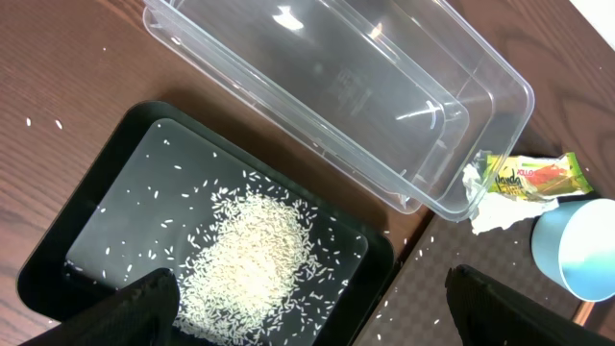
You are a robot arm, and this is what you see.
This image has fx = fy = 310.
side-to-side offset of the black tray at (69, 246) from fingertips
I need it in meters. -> 0.207m to the left.
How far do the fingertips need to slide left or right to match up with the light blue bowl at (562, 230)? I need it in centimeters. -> Estimate: 28.5cm to the right.
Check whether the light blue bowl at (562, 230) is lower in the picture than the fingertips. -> No.
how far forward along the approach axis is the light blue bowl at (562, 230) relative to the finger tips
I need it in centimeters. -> 21.4cm in the pointing direction.
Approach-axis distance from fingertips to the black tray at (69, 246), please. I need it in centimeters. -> Something like 14.1cm.
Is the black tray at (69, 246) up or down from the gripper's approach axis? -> It's down in the gripper's frame.
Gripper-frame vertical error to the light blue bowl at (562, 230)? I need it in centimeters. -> Move 13.8cm down.
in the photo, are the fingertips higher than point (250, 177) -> No.
